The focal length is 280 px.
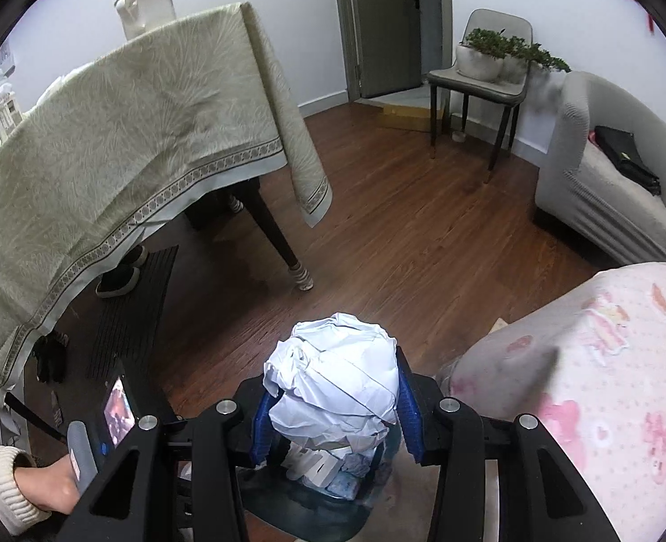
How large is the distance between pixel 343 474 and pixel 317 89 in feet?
7.004

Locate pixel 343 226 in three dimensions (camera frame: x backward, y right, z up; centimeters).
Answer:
(-94.9, 3.5, 15.6)

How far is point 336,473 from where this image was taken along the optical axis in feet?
1.434

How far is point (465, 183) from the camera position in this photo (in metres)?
1.048

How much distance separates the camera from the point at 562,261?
730 millimetres

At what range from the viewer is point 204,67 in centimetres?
26.1

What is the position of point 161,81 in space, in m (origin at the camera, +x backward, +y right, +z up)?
(-0.238, -0.222, 0.248)

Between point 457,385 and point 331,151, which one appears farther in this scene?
point 331,151

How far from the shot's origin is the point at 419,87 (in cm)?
216.0

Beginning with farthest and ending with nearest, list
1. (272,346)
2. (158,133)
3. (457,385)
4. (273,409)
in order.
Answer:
(272,346)
(158,133)
(457,385)
(273,409)

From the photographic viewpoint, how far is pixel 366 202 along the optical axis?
1.020 meters

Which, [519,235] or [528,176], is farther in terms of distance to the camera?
[528,176]

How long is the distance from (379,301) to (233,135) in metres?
0.558

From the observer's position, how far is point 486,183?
1.039 metres

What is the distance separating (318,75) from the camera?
1.614 metres

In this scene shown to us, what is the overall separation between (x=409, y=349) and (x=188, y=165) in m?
0.611

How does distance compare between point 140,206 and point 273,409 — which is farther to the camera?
point 140,206

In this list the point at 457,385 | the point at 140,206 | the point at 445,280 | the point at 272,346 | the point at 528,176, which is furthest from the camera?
the point at 528,176

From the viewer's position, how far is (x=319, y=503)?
0.421 m

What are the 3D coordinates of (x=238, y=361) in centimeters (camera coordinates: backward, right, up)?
(-67.6, -25.5, -23.9)

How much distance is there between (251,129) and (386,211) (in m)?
0.700

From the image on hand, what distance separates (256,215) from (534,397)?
0.588 m

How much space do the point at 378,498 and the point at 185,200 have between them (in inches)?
18.68
